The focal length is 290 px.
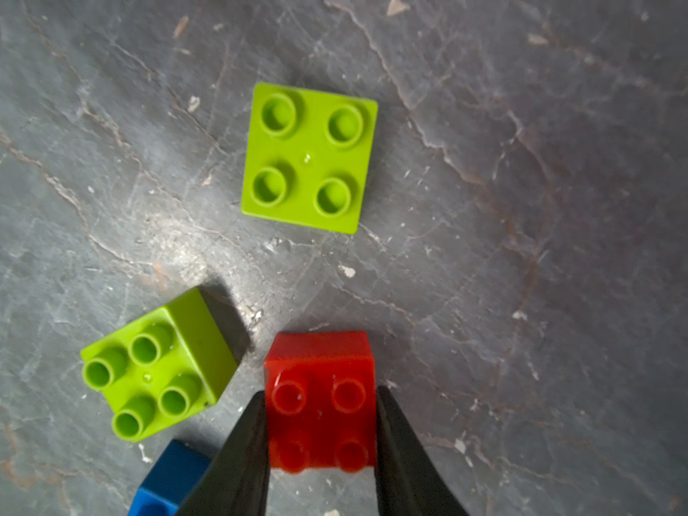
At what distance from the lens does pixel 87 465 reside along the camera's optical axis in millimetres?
107

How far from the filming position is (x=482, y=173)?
0.10 metres

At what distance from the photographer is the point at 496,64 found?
90mm

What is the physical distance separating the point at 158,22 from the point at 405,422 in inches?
5.19

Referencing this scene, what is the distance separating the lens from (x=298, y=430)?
0.272 feet

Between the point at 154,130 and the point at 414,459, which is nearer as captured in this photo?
the point at 414,459

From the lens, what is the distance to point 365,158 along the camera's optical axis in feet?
0.24

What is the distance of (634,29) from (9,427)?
249 mm

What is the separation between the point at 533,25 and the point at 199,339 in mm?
133

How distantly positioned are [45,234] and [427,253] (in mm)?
133

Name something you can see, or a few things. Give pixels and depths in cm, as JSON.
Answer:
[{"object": "lime brick", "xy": [308, 156], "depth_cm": 7.4}, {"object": "red brick", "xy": [319, 357], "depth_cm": 8.2}]

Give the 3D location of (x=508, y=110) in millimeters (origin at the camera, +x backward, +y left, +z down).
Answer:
(-92, -50, -42)

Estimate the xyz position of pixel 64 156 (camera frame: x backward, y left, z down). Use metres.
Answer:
(-0.090, 0.095, -0.032)

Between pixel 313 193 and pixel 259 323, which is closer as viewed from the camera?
pixel 313 193

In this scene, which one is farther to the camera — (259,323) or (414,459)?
(259,323)

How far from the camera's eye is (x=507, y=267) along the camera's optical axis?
99 mm

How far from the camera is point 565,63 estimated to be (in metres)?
0.09

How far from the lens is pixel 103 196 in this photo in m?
0.09
